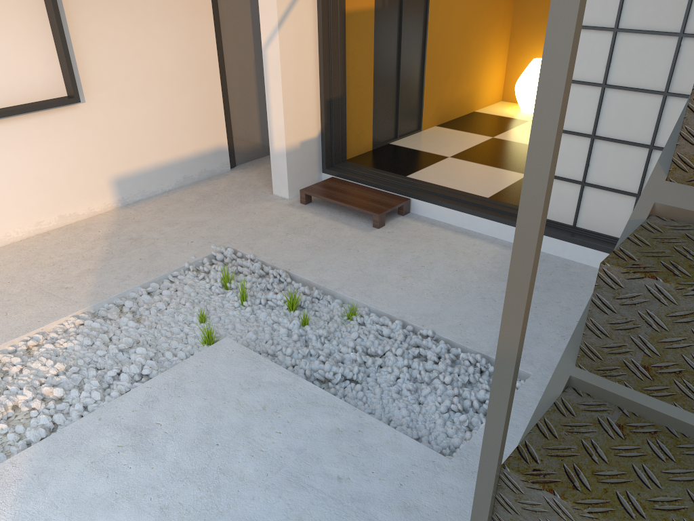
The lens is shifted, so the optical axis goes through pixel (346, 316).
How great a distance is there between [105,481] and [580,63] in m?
2.96

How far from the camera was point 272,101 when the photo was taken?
401 cm

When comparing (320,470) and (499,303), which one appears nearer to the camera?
(320,470)

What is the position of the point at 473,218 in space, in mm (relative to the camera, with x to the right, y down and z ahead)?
(802, -623, 3795)

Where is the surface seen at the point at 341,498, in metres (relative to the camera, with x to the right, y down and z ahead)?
(-0.02, 0.59, 1.94)

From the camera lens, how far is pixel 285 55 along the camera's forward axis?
383cm

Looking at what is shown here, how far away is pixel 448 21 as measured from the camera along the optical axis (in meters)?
5.07

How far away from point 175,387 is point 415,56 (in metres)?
3.70

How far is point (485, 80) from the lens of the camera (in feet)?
19.3

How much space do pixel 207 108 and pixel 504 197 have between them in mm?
2291

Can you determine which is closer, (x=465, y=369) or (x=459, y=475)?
(x=459, y=475)

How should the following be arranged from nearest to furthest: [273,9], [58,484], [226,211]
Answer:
[58,484]
[273,9]
[226,211]

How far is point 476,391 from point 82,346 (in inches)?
71.9

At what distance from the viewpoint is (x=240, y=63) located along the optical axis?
4.65 m

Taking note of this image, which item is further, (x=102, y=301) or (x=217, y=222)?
(x=217, y=222)

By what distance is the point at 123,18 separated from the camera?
12.4 feet

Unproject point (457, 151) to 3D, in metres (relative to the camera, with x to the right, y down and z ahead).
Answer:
(0.89, -1.33, 4.81)

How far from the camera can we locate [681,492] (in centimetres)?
78

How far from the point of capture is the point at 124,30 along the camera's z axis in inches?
150

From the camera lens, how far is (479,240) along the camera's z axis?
3.71 metres

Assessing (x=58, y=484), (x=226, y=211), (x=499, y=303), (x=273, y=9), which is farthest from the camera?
(x=226, y=211)

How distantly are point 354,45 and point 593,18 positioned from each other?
1.82 metres

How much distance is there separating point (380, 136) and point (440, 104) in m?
0.86
